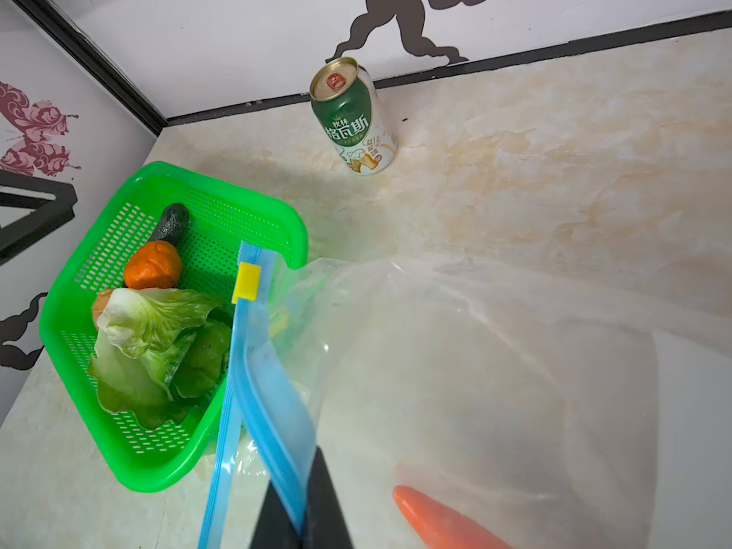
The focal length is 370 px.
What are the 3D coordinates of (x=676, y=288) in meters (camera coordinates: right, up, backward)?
(0.211, -0.008, -0.305)

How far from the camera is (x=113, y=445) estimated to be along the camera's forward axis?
0.309 metres

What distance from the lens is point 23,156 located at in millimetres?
550

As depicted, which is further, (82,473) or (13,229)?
(82,473)

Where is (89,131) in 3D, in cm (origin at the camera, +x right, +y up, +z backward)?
(-54.5, 26.5, -64.1)

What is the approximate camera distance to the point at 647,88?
0.374m

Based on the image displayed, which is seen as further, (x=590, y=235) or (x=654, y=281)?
(x=590, y=235)

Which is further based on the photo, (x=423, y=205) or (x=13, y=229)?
(x=423, y=205)

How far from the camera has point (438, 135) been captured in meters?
0.438

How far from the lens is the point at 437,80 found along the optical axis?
1.548ft

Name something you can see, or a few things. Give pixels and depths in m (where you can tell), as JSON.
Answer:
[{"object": "tapered carrot", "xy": [473, 543], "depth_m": 0.274}, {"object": "smooth light-blue zipper", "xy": [277, 399]}, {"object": "crinkly clear bag", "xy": [502, 370]}, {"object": "small yellow slider", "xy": [247, 283]}]

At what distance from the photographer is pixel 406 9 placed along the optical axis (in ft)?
1.504

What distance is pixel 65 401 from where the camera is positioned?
1.603 ft

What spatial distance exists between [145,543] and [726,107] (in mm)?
632

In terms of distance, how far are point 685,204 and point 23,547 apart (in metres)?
0.759

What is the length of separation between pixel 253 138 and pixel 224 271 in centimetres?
22.9

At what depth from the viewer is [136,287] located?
440 mm

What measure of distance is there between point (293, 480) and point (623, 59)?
1.533 ft
